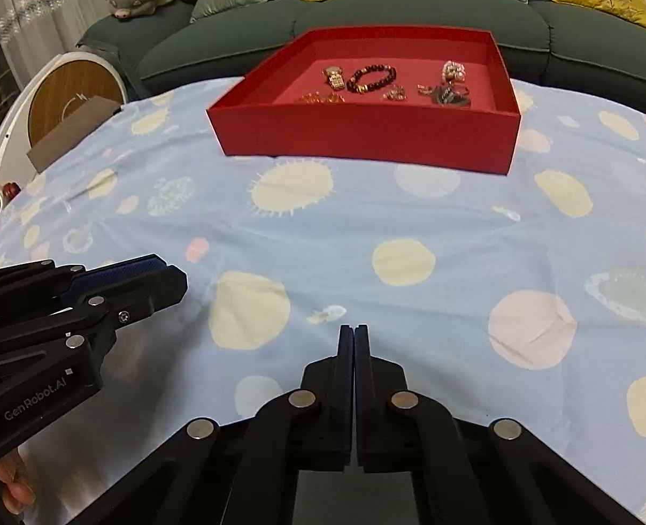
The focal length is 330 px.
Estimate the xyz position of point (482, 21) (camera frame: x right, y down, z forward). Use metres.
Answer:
(0.385, -0.602, 0.586)

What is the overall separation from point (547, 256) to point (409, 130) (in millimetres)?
120

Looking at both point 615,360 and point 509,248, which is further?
point 509,248

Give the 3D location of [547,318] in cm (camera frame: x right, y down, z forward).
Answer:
(11.2, 3.0, 13.6)

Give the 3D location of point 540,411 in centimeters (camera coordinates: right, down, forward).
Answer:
(9.4, 6.8, 11.1)

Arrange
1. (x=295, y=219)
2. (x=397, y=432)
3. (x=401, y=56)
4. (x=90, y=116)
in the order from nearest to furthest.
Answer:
(x=397, y=432)
(x=295, y=219)
(x=401, y=56)
(x=90, y=116)

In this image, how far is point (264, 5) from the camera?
0.897 metres

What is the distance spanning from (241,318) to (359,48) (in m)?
0.374

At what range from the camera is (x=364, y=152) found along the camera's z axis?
0.752 feet

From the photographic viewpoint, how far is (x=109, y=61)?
923 mm

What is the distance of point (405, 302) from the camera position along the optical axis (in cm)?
16.1

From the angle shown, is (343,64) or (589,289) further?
(343,64)

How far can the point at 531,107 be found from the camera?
0.810 feet

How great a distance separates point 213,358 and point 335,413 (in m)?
0.106

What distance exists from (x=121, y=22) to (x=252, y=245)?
140.8 centimetres

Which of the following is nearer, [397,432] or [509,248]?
[397,432]

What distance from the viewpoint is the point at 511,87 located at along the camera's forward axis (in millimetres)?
186

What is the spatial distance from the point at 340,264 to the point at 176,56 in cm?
116.0

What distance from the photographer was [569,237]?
0.523 feet

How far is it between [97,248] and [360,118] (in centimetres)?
24.6

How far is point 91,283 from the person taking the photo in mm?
114

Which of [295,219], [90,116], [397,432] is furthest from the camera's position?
[90,116]

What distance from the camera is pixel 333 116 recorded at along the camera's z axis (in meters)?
0.212
